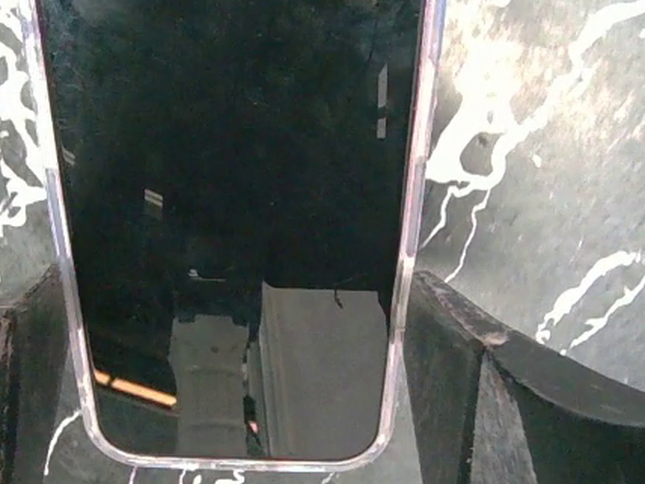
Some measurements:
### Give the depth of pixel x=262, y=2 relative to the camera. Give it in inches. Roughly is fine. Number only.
4

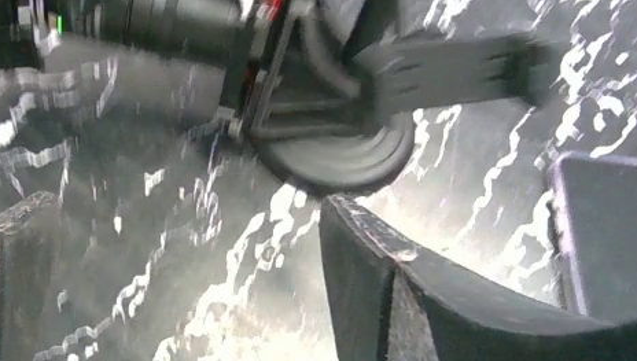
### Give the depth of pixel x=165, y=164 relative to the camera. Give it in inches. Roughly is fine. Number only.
14

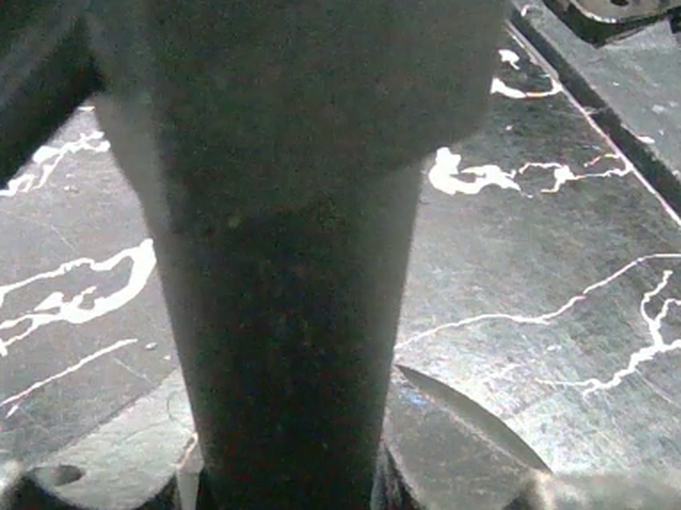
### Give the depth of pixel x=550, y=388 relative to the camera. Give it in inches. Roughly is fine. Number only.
7

